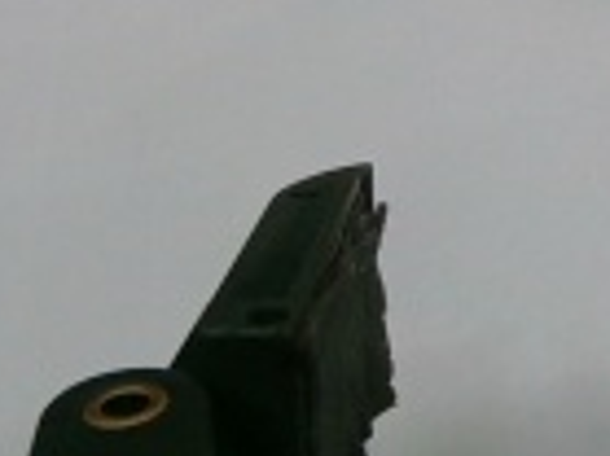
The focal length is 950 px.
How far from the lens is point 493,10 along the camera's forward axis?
0.245m

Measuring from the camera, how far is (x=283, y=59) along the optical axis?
0.799ft

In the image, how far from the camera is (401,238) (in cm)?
20.0

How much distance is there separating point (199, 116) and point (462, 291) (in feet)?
0.269

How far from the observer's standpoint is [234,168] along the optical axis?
221 mm

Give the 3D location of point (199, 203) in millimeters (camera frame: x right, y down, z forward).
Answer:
(-22, -5, 215)

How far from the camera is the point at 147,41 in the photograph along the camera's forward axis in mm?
256

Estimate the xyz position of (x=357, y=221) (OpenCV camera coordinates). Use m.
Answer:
(0.006, -0.001, 0.098)

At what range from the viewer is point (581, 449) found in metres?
0.163

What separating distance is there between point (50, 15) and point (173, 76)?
0.154 feet

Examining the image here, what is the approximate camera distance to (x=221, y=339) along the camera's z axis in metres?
0.077

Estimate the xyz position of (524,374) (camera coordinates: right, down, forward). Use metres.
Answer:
(0.041, 0.028, 0.174)

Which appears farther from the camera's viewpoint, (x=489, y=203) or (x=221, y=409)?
(x=489, y=203)

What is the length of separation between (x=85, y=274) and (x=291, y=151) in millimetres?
52

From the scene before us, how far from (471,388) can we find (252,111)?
93mm

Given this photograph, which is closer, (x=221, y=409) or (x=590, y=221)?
(x=221, y=409)

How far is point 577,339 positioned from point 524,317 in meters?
0.011

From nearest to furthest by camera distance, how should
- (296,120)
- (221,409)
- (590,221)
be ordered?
(221,409)
(590,221)
(296,120)

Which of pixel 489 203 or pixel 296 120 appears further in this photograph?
pixel 296 120

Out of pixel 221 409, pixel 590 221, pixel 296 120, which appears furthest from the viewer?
pixel 296 120

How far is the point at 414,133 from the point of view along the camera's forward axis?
0.220 metres

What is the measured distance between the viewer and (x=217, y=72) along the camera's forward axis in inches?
9.62
